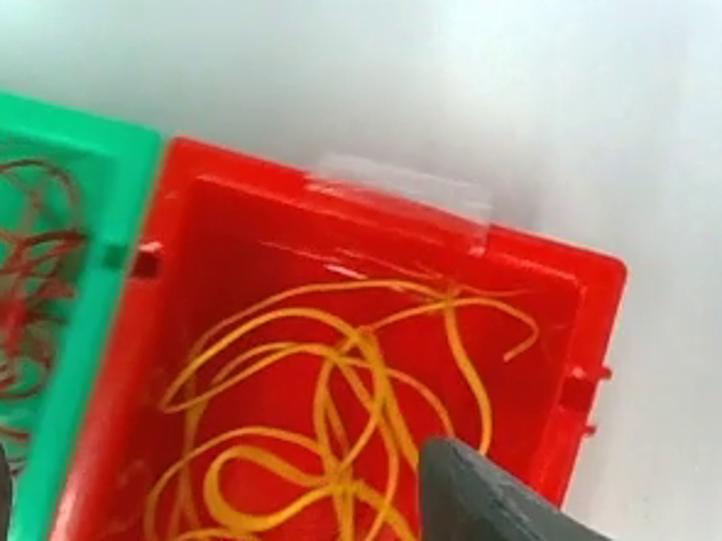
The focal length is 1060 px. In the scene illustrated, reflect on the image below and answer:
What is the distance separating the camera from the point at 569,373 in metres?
0.264

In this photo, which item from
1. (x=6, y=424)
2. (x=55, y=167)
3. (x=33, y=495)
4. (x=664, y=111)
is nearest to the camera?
(x=33, y=495)

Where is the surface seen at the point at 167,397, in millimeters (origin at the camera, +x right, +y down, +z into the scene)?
(-59, 39, 318)

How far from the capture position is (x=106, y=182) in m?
0.280

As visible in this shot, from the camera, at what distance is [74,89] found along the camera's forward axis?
355 mm

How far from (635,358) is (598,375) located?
0.268ft

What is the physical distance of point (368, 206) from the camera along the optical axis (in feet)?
0.883

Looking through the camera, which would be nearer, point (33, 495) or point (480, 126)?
point (33, 495)

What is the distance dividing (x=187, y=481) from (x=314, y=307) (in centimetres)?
6.8

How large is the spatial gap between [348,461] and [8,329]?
4.59 inches

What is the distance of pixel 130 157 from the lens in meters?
0.272

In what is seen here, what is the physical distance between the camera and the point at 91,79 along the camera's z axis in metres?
0.355

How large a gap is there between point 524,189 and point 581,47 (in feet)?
0.162

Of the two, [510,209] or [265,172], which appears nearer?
[265,172]

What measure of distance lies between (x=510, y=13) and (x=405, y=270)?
97 mm

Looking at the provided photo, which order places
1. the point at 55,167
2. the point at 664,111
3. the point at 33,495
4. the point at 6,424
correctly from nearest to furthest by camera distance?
the point at 33,495
the point at 55,167
the point at 6,424
the point at 664,111

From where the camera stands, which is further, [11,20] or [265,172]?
[11,20]

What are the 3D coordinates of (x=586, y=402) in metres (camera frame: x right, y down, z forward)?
(0.054, 0.032, 0.265)

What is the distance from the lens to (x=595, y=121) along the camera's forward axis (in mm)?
353

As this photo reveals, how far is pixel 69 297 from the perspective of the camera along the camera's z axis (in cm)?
32.5

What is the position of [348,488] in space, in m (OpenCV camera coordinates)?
(-0.004, 0.067, 0.324)

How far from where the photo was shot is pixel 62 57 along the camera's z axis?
0.356 metres

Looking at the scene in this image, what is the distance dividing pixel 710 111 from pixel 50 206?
0.208 meters
